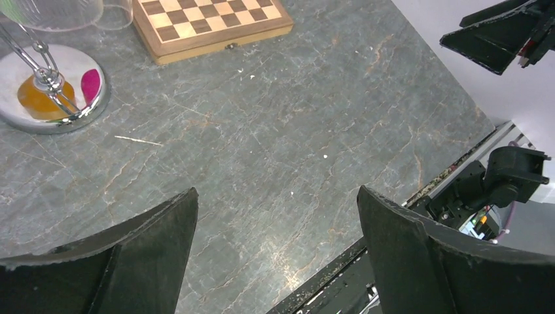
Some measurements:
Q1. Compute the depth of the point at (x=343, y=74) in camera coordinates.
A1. around 608 millimeters

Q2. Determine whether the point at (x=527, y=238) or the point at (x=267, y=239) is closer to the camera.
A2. the point at (x=267, y=239)

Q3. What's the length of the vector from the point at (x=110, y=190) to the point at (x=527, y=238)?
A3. around 778 millimeters

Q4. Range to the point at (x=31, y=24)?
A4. around 208 millimeters

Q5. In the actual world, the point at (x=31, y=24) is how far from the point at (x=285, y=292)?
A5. around 405 millimeters

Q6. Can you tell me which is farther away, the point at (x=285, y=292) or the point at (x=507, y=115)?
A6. the point at (x=507, y=115)

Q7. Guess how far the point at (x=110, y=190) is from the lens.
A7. around 393 millimeters

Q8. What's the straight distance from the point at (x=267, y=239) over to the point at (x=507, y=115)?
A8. around 705 millimeters

